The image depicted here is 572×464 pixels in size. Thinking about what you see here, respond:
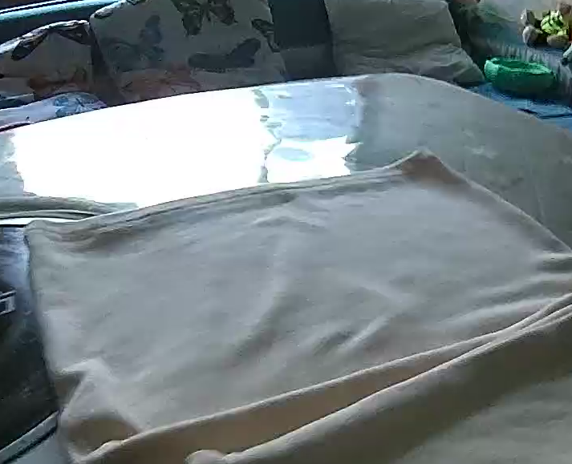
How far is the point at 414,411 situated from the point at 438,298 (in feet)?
0.31

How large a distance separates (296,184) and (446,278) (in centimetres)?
13.7

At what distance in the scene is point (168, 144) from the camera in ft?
1.63

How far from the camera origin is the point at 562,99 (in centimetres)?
207.7

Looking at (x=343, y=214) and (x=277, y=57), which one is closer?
(x=343, y=214)

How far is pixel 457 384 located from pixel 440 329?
55mm

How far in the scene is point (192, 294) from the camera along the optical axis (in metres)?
0.28

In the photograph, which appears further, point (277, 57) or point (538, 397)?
point (277, 57)

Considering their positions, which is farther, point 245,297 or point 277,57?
point 277,57

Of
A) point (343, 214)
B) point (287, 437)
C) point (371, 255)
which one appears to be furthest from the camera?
point (343, 214)

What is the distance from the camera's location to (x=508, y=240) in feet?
1.09

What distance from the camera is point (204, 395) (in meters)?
0.21

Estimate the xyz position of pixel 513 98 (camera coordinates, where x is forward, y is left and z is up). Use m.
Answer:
(2.029, -0.815, 0.512)

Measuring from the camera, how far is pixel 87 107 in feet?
5.31

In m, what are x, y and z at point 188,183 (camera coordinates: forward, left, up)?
(0.416, 0.068, 0.035)

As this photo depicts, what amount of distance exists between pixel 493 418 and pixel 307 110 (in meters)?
0.45

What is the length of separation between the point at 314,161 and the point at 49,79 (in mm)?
1478

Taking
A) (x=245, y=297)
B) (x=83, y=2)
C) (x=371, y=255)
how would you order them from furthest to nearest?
(x=83, y=2) → (x=371, y=255) → (x=245, y=297)

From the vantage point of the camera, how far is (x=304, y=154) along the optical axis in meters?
0.47

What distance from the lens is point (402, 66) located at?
2215 mm

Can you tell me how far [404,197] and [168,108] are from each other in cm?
31.0

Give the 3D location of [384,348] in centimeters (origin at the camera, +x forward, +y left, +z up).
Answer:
(24.1, -4.1, -4.7)

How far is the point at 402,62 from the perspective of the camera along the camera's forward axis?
222.0cm
